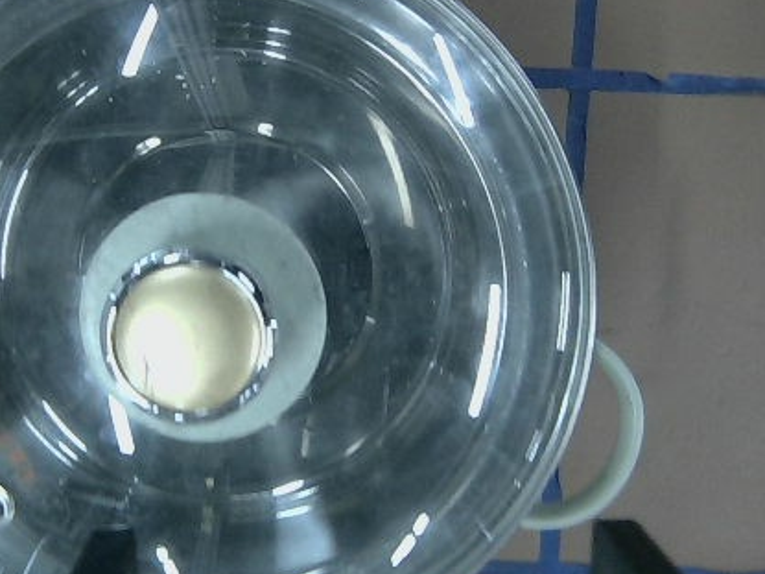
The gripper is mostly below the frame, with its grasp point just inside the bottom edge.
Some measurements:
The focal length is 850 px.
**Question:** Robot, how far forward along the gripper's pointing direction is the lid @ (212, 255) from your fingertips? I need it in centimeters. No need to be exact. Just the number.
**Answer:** 6

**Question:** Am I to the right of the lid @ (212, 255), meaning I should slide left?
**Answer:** Yes

